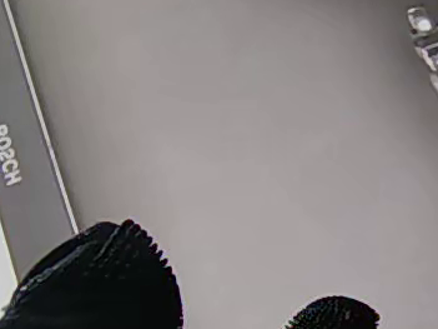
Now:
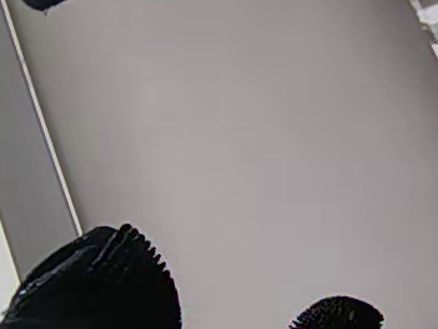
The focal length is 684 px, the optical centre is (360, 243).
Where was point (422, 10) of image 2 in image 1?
out of view
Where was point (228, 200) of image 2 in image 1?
[253, 283]
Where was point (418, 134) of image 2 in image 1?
out of view
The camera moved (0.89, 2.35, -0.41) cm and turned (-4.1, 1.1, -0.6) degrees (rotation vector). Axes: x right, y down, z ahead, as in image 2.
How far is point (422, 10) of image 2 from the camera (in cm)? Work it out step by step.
Same point in image 1: out of view, so can't triangulate
Estimated depth ≈ 51.3 cm
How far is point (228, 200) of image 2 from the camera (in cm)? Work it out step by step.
Same point in image 1: (253, 283)
Lens distortion: small
Corrected for the turn = (253, 283) rotated by (4.1, -1.1, 0.6) degrees = (240, 233)
Shift in y = 233 - 200 = 33 px
Pixels from centre = 233 - 243 = -10 px
Depth = (focal length × move down - pixels from centre × move ahead) / shift = (684 × 2.35 - (-10) × (-0.41)) / 33 = (1607.4 - 4.1) / 33 = 1603.3 / 33 = 48.6 cm
